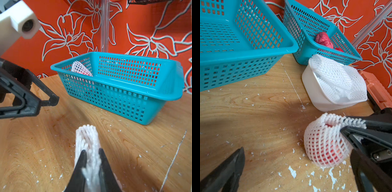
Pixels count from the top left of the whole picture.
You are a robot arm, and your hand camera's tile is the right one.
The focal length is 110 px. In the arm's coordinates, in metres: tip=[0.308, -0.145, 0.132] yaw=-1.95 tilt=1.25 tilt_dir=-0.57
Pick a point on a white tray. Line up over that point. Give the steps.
White tray: at (315, 93)
Spot straight below the gripper: (262, 172)
Error right in the image ~ 0.095 m
Error up in the image ~ 0.167 m
Image right, in the arm's axes = (cos(yaw), sin(yaw)) = (cos(-1.95), sin(-1.95)) = (-0.370, -0.929)
Image up, in the arm's axes = (-sin(yaw), cos(yaw)) = (0.929, -0.370)
Move = error right * image right + error up * image up = 0.095 * (-0.370, -0.929) + 0.167 * (0.929, -0.370) = (0.120, -0.150) m
Goal = tip + move = (0.308, -0.145) + (0.120, -0.150) = (0.428, -0.295) m
Length of the move = sqrt(0.120**2 + (-0.150)**2) = 0.192 m
Already lined up (within 0.02 m)? 0.192 >= 0.02, so no
